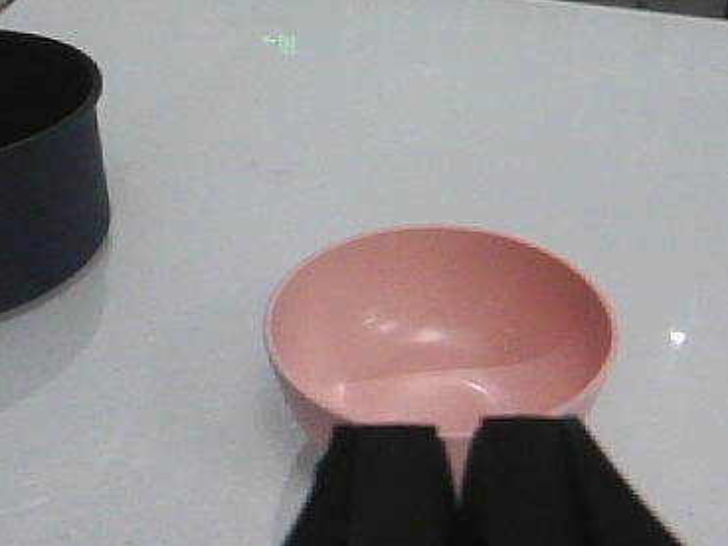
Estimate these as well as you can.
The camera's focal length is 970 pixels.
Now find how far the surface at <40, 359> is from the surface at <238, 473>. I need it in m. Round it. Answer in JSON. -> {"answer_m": 0.12}
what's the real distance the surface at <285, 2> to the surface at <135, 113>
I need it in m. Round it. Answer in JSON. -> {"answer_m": 0.26}
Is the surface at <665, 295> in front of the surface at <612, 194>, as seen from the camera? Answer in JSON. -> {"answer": true}
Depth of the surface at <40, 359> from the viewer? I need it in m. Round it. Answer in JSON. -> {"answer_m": 0.45}
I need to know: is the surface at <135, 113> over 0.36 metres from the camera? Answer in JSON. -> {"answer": true}
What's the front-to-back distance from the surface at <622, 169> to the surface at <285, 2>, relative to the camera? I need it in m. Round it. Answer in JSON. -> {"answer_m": 0.26}
